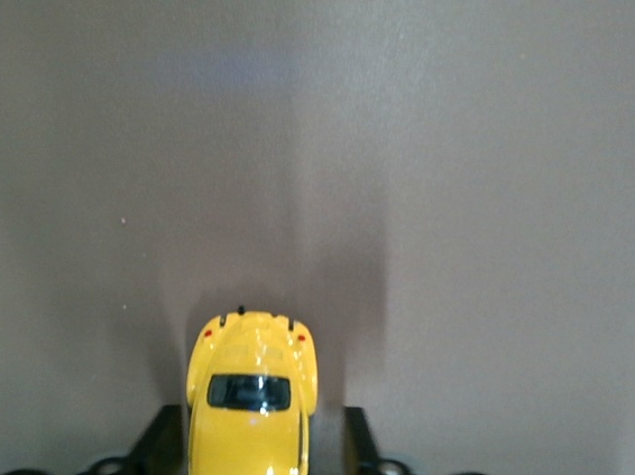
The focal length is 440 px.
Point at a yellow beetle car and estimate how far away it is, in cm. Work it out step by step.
Location: (252, 364)
Endpoints: (191, 422), (308, 423)
Size in pixels = sqrt((308 - 191)**2 + (423 - 422)**2) = 117 px
Real size ~ 3.8 cm
Distance = focal length * real size / size in pixels = 440 * 3.8 / 117 = 14.3 cm
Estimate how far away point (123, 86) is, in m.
0.16
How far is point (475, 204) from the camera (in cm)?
16.3
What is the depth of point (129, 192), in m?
0.16
